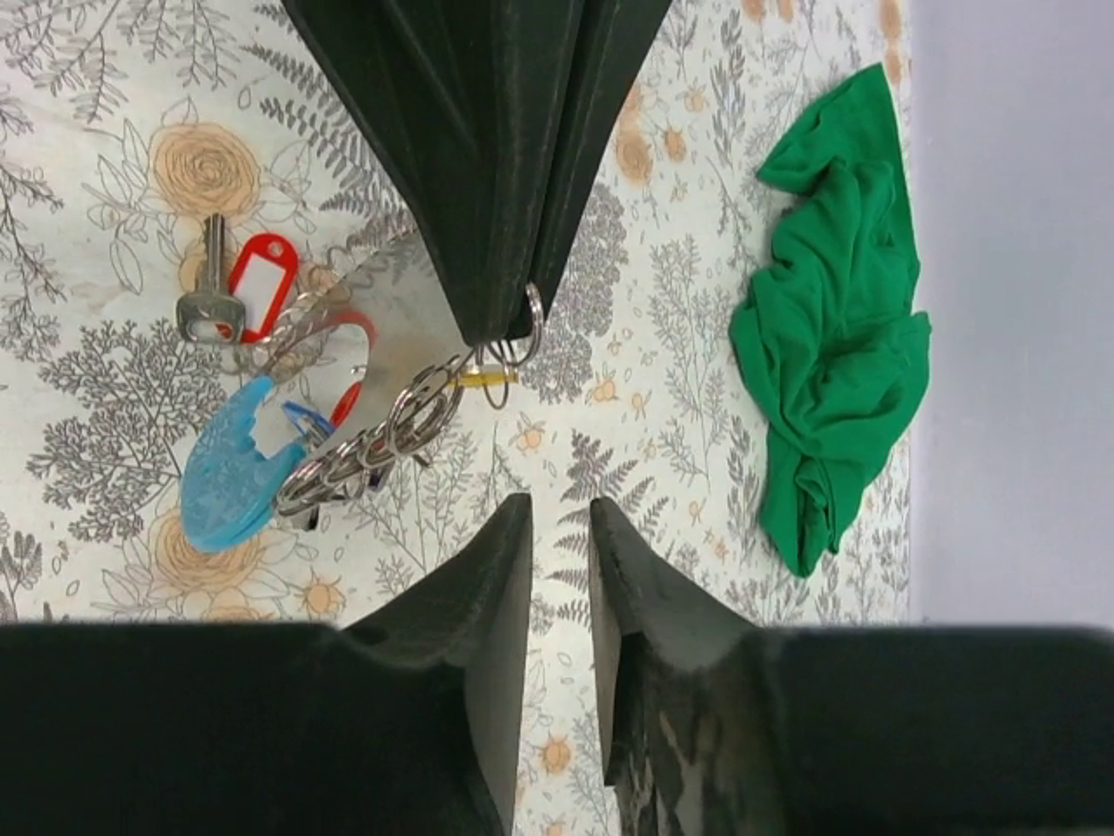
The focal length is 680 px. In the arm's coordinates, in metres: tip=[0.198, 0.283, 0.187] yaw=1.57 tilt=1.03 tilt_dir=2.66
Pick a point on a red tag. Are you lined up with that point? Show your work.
Red tag: pixel (265, 270)
Spot straight below the gripper: (308, 466)
Error right in the image ≈ -0.019 m
Error up in the image ≈ 0.081 m
Image right, in the arm's axes = (cos(yaw), sin(yaw)) = (cos(1.57), sin(1.57)) = (0.001, 1.000)
Image up, in the arm's axes = (-sin(yaw), cos(yaw)) = (-1.000, 0.001)
Move = error right * image right + error up * image up = -0.019 * (0.001, 1.000) + 0.081 * (-1.000, 0.001) = (-0.081, -0.019) m
New position = tip + move = (0.198, 0.283) + (-0.081, -0.019) = (0.117, 0.264) m
Distance to move = sqrt((-0.081)^2 + (-0.019)^2) = 0.083 m
Lined up (within 0.02 m)? 0.083 >= 0.02, so no
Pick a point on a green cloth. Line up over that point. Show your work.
Green cloth: pixel (829, 338)
Spot straight below the gripper: (308, 466)
Error right in the image ≈ 0.353 m
Error up in the image ≈ 0.075 m
Image right, in the arm's axes = (cos(yaw), sin(yaw)) = (cos(1.57), sin(1.57)) = (0.001, 1.000)
Image up, in the arm's axes = (-sin(yaw), cos(yaw)) = (-1.000, 0.001)
Move = error right * image right + error up * image up = 0.353 * (0.001, 1.000) + 0.075 * (-1.000, 0.001) = (-0.075, 0.353) m
New position = tip + move = (0.198, 0.283) + (-0.075, 0.353) = (0.123, 0.636) m
Distance to move = sqrt((-0.075)^2 + 0.353^2) = 0.361 m
Lined up to begin with (within 0.02 m)? 0.361 >= 0.02, so no
